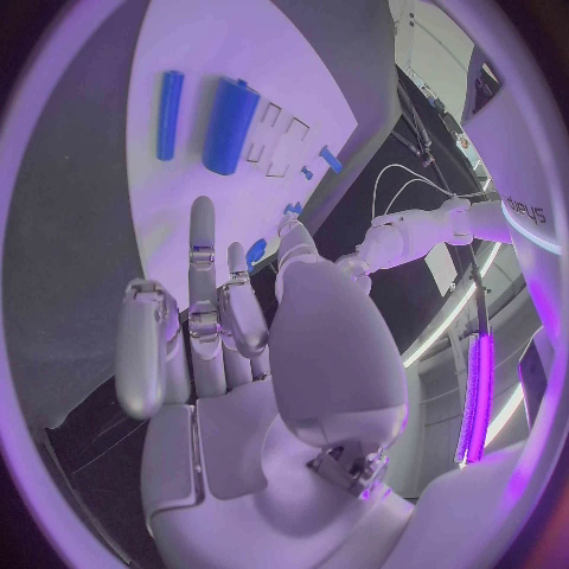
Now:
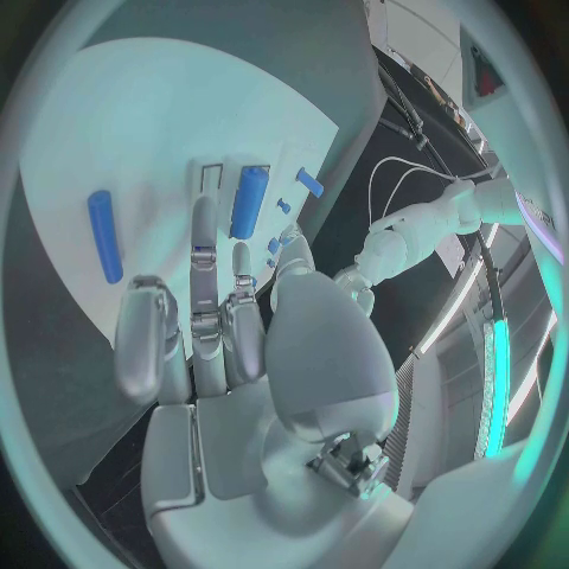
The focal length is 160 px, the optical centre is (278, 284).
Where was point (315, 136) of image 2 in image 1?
[340, 123]
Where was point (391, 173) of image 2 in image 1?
[396, 178]
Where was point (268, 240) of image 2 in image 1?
[286, 203]
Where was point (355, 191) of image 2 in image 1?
[361, 190]
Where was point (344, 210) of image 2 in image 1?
[349, 206]
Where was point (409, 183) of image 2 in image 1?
[411, 191]
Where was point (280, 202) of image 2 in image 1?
[304, 168]
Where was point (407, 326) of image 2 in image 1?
[396, 331]
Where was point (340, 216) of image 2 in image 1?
[345, 211]
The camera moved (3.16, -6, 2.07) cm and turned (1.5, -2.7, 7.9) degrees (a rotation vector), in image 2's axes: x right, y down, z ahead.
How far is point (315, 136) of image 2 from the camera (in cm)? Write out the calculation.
Same point in image 1: (340, 123)
Lens distortion: too large to triangulate
Estimated depth ~ 19.9 cm
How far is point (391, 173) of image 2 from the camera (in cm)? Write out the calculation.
Same point in image 1: (396, 178)
Lens distortion: too large to triangulate
Estimated depth ~ 50.9 cm
